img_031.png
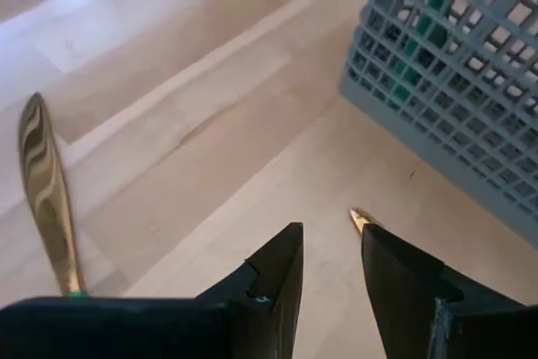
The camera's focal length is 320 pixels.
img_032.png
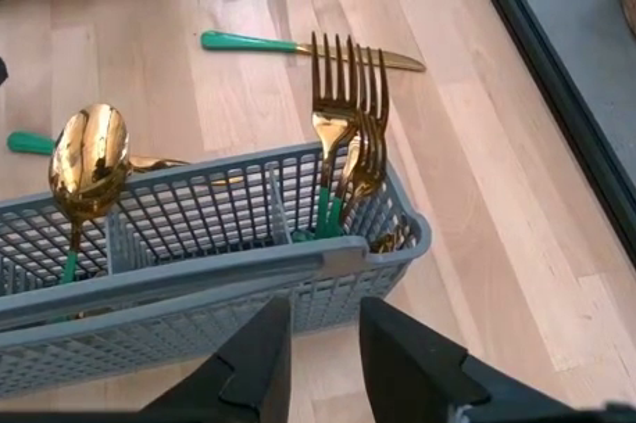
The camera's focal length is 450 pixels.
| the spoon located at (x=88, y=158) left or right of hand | left |
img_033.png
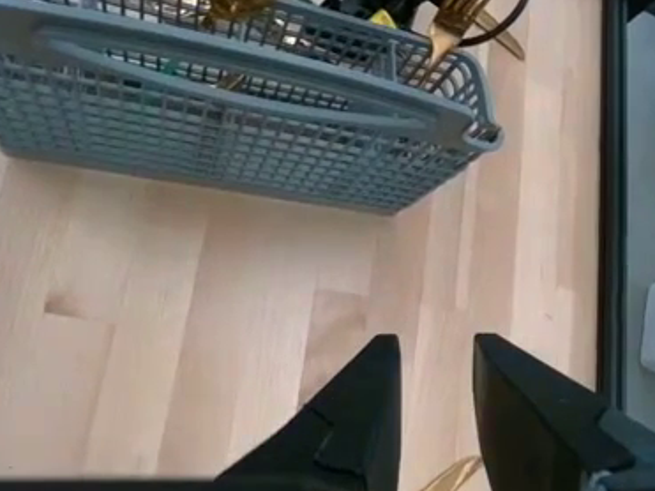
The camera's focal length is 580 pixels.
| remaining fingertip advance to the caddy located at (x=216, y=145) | 28 cm |
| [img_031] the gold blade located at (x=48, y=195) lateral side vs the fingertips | left |
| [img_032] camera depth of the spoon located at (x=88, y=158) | 26 cm |
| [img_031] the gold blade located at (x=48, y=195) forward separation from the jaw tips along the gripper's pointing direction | 7 cm |
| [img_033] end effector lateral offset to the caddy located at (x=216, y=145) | left by 12 cm |
